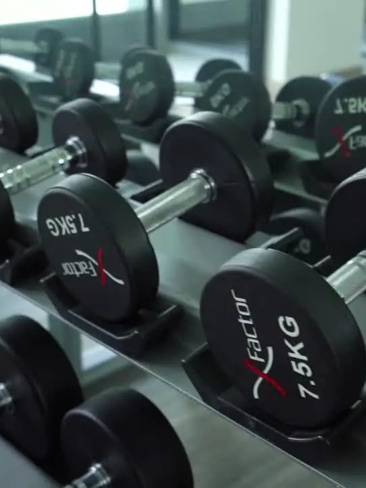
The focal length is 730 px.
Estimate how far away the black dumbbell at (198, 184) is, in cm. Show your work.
Edges: (57, 275), (255, 141)
Physical span ≈ 29.6 cm
Apparent span = sqrt((255 - 57)^2 + (275 - 141)^2) = 239 px
Distance = focal length * physical span / apparent span = 730 * 29.6 / 239 = 90.4 cm
